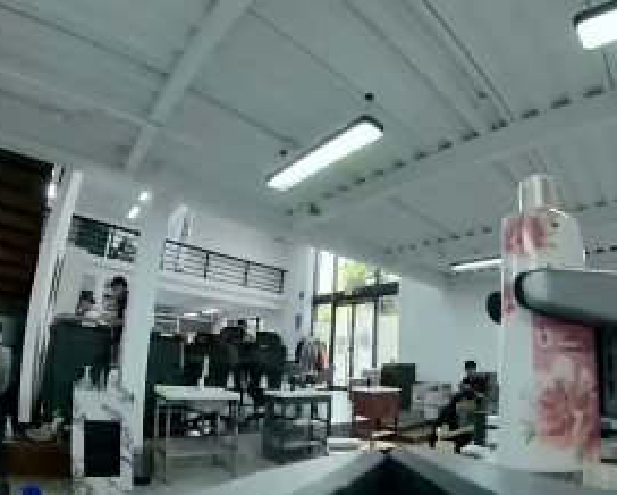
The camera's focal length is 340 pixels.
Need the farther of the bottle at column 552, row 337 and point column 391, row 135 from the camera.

point column 391, row 135

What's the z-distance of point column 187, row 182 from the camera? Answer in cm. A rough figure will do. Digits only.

358

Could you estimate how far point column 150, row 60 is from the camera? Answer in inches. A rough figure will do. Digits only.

84

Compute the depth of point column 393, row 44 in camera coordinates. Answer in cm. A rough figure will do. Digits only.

182

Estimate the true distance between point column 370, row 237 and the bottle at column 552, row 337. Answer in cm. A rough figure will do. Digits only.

465

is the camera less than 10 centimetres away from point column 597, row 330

nope

